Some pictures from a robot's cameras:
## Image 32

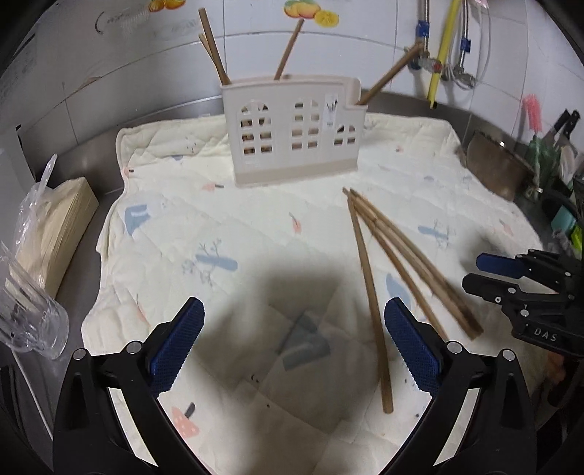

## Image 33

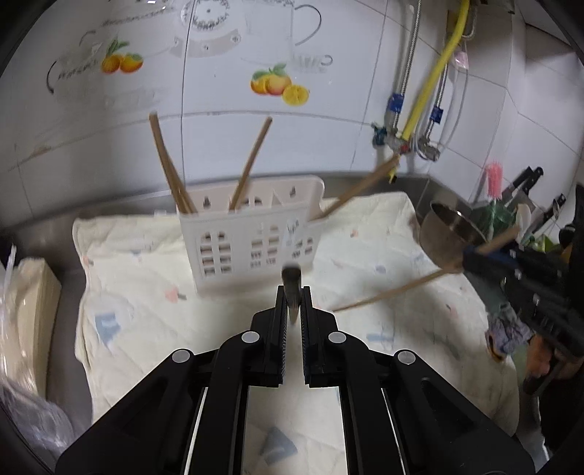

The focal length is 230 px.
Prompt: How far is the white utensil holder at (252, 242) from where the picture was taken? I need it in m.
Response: about 0.262 m

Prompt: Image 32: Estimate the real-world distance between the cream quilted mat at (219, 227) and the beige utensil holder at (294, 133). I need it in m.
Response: about 0.148 m

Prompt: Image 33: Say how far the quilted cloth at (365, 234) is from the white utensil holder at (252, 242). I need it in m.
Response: about 0.295 m

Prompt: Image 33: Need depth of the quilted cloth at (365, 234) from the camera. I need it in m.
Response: about 0.474 m

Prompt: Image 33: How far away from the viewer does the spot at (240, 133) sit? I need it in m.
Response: about 0.317 m

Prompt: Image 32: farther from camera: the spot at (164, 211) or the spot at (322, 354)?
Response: the spot at (164, 211)

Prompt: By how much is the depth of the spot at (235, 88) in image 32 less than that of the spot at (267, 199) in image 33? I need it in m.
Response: 0.105 m

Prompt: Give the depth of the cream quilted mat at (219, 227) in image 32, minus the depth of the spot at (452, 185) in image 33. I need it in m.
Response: -0.275 m

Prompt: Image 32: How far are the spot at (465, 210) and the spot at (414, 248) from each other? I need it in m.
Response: about 0.156 m

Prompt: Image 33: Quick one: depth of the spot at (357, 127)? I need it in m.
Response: about 0.396 m

